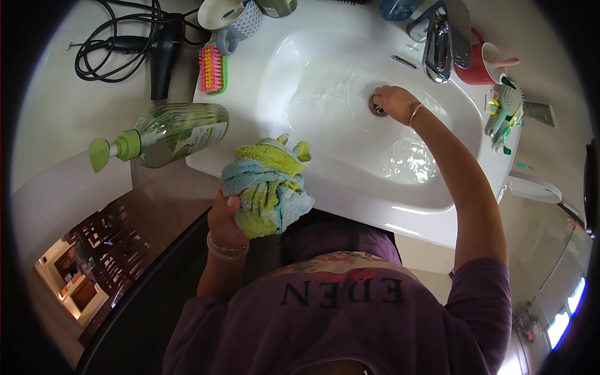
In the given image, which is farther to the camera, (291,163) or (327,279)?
(291,163)

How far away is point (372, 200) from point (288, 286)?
30.2 cm

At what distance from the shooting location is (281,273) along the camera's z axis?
0.22m

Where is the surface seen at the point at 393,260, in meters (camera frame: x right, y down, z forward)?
(0.186, 0.154, 0.356)

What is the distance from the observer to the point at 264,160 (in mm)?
188

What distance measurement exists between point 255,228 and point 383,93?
35.8 cm

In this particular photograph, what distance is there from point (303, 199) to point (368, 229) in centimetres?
19.7

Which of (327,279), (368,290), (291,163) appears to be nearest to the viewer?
(368,290)

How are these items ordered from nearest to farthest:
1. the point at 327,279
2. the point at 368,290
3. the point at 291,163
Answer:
the point at 368,290
the point at 327,279
the point at 291,163

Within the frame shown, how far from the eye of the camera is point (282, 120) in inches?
15.83

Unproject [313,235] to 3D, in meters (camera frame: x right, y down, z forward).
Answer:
(0.019, 0.098, 0.393)

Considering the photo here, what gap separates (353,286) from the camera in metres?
0.19

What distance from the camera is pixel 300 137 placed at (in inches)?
17.47

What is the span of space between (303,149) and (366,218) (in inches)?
8.16

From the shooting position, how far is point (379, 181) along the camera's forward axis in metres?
0.45

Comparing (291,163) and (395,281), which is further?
(291,163)

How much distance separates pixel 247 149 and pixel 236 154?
0.01 m

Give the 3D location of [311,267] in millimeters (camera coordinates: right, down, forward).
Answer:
(7, 99, 226)

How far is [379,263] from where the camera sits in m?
0.21

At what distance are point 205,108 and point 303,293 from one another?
1.079ft

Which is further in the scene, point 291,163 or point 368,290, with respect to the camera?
point 291,163

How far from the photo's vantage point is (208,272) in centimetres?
27.5

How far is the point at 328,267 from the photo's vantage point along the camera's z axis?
22.0cm
